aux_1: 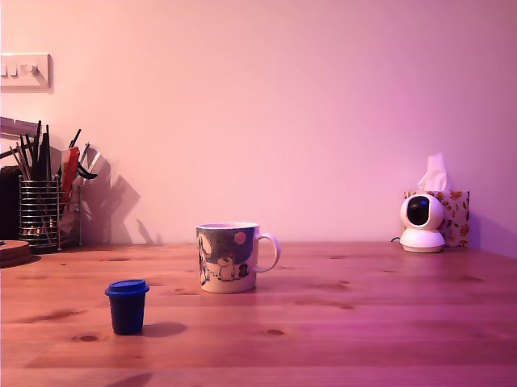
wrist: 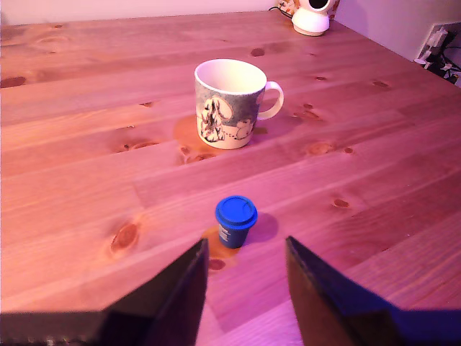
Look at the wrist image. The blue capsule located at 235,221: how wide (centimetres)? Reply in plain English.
Side to side, the width of the blue capsule located at 235,221 is about 3.2 centimeters.
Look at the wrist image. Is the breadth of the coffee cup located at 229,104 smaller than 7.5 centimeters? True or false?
False
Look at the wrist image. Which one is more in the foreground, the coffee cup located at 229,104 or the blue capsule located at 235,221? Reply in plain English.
Of the coffee cup located at 229,104 and the blue capsule located at 235,221, nearest the camera position is the blue capsule.
